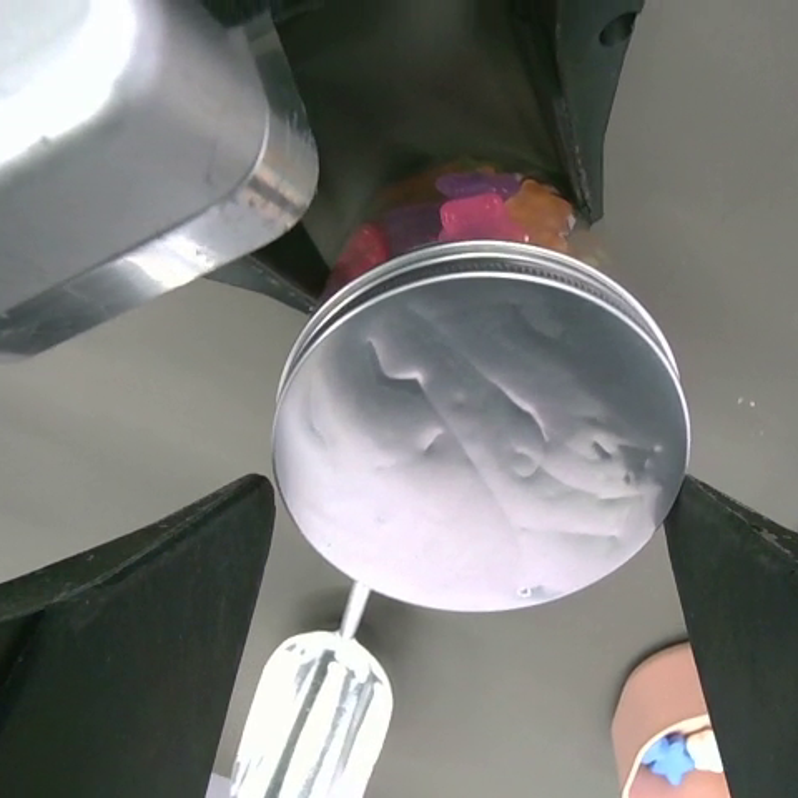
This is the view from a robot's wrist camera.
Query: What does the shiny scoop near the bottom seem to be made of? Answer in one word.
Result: Metal
Query: Is the lid at (482, 443)'s width under 5.6 cm? Return a boolean.
Result: false
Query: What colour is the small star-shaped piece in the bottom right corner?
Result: The star-shaped piece is blue.
Query: Of the two, the lid at (482, 443) and the scoop at (308, 724), which is closest to the camera?
Result: the lid
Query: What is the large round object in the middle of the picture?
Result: It is the metal lid of a jar.
